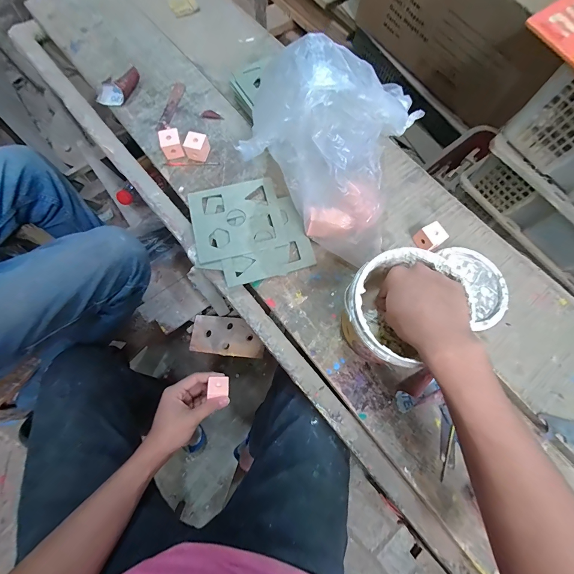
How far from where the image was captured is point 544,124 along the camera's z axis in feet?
1.70

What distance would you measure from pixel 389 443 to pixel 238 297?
285 mm

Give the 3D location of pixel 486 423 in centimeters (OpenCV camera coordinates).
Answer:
(15.9, 10.9, 23.7)

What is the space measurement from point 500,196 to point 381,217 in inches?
14.43

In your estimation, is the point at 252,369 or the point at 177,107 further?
the point at 252,369

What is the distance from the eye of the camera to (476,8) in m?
0.75

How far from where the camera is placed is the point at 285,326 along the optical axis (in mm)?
428

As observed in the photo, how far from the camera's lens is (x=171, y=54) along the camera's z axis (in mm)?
576

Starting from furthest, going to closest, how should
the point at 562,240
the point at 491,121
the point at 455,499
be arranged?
the point at 491,121
the point at 562,240
the point at 455,499

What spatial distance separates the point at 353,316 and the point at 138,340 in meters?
0.74

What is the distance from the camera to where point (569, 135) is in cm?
49.8

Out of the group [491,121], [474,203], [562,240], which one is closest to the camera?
[562,240]

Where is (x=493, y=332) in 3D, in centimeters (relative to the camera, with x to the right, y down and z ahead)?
(29.9, 6.6, 43.2)

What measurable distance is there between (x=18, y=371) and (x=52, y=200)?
374 millimetres

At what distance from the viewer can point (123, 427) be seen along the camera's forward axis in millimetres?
447

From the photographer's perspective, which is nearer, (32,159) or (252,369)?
(32,159)

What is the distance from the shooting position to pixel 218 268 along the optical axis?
448 millimetres

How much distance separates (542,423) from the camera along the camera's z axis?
1.282 ft

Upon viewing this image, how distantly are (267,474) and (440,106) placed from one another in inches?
46.28

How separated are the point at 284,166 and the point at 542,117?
0.47 metres

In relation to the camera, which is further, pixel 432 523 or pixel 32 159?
pixel 32 159

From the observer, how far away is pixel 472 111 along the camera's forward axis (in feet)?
3.14

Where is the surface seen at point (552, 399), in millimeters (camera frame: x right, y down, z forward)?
(358, 152, 403)
